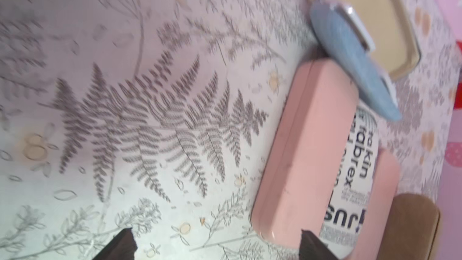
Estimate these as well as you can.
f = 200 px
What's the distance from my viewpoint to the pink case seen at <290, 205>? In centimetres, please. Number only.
17.0
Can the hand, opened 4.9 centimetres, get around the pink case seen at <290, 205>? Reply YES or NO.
NO
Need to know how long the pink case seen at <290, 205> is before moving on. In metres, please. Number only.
0.155
